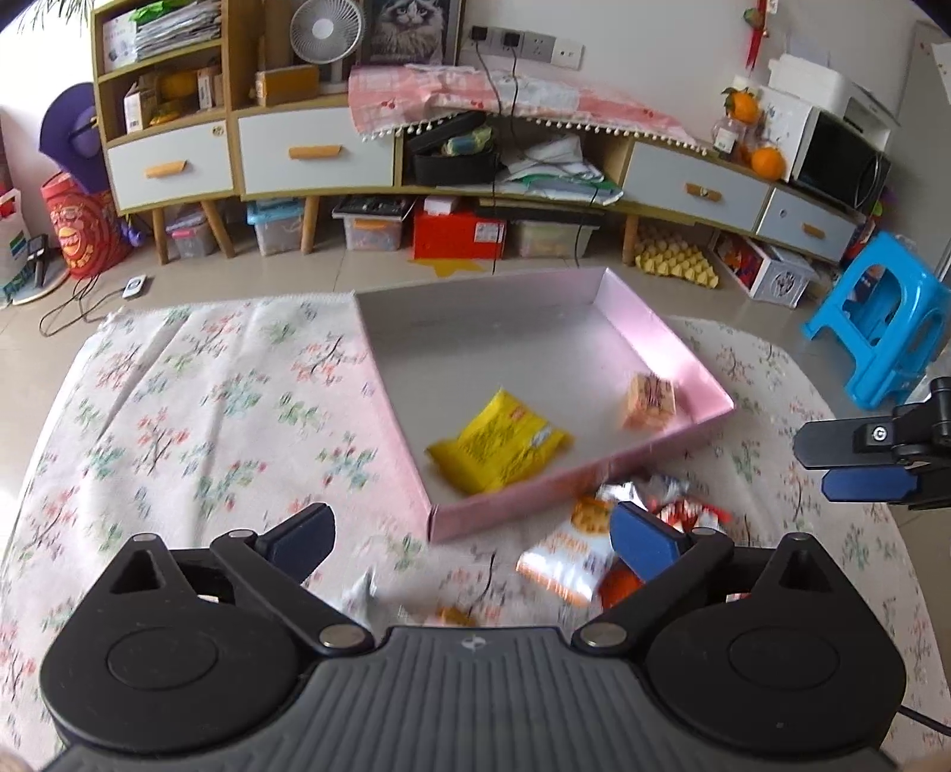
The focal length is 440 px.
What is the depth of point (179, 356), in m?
0.326
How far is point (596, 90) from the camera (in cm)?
86.3
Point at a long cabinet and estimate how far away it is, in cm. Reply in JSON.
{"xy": [309, 154], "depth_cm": 81.7}
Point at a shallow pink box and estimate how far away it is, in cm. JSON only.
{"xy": [660, 332], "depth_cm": 36.7}
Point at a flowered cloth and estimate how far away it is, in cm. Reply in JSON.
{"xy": [208, 404], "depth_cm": 29.5}
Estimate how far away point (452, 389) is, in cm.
33.4
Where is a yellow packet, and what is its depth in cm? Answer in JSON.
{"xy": [499, 445], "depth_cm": 27.3}
